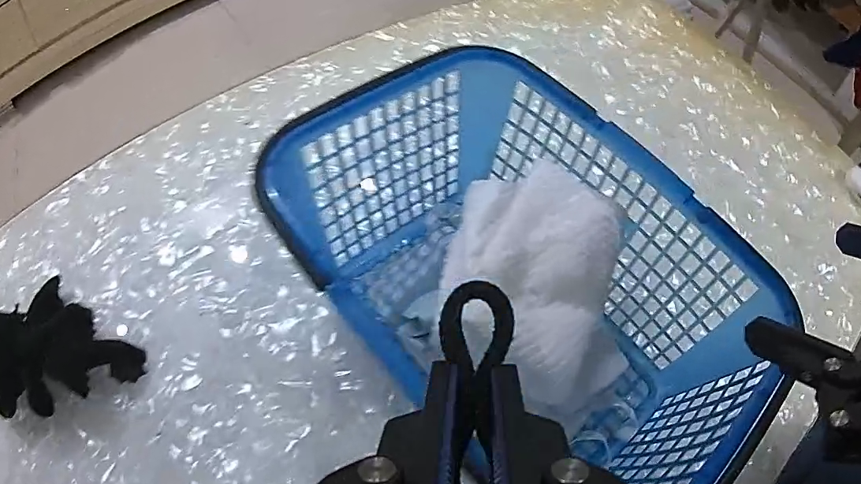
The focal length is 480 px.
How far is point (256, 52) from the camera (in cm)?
110.2
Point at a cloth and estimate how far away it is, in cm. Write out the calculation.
Pixel: (544, 238)
Edge pixels: (472, 183), (624, 370)
Size in pixels = √((624 - 472)² + (370 - 183)²) = 241 px
Actual size ≈ 14.7 cm
Depth = focal length · actual size / size in pixels = 480 · 14.7 / 241 = 29.3 cm
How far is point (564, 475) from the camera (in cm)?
7.6
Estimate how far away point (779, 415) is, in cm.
30.4
